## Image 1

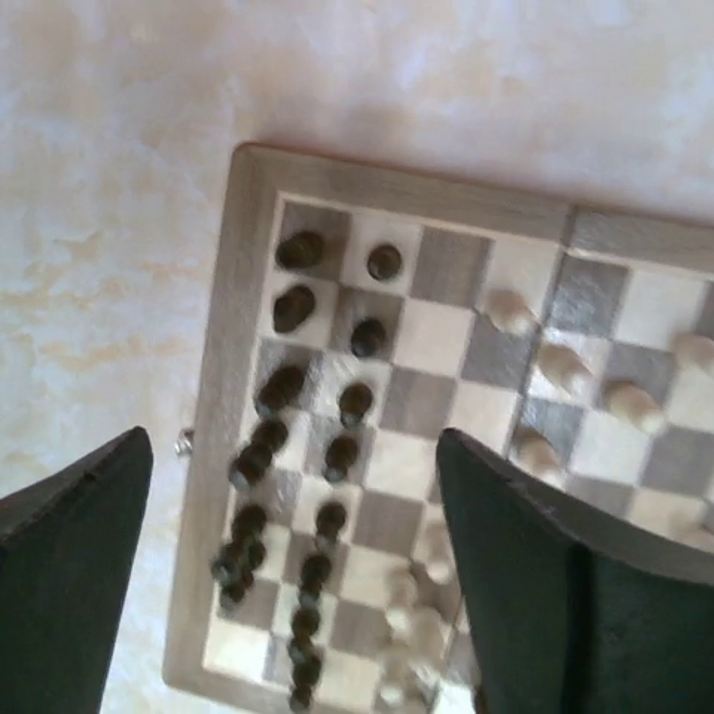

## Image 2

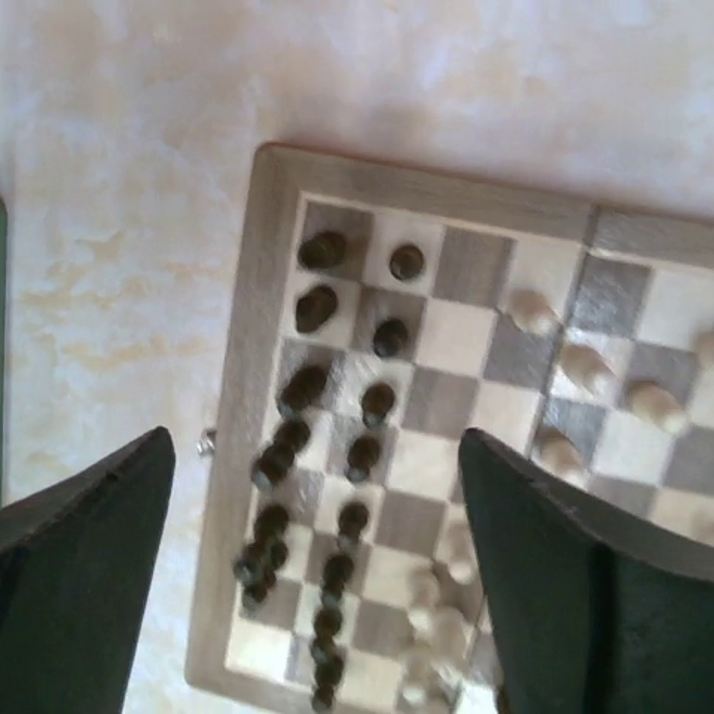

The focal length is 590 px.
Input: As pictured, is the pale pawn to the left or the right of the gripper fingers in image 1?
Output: right
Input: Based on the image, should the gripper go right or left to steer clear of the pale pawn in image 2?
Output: left
